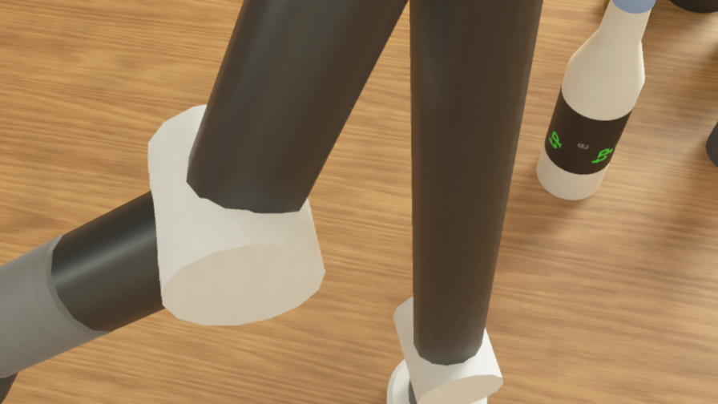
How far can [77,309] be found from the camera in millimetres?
297

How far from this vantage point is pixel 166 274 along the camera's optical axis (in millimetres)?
261

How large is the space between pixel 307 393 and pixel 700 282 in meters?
0.35

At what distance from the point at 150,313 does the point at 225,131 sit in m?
0.10

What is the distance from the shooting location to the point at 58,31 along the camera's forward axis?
848 mm

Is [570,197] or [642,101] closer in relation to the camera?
[570,197]

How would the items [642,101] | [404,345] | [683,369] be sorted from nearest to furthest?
[404,345] → [683,369] → [642,101]

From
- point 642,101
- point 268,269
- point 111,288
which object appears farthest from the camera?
point 642,101

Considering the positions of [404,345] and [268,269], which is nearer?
[268,269]

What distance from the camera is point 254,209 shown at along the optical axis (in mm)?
259

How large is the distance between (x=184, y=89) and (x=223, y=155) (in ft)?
1.89

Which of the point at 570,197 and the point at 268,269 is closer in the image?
the point at 268,269

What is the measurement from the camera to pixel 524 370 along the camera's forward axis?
2.077 feet

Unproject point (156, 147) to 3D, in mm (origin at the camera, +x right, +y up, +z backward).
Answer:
(-74, 20, -287)

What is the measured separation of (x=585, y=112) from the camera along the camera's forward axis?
0.62m

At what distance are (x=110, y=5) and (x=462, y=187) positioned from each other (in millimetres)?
671

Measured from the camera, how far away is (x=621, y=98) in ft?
1.99

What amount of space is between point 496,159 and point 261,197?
9.9 centimetres

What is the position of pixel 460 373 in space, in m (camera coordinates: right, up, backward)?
(0.061, -0.104, -0.477)

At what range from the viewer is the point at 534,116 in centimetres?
77.6

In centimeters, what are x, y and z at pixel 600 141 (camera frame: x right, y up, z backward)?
(19.9, 5.0, -64.9)

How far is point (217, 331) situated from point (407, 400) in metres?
0.17

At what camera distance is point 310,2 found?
0.21m
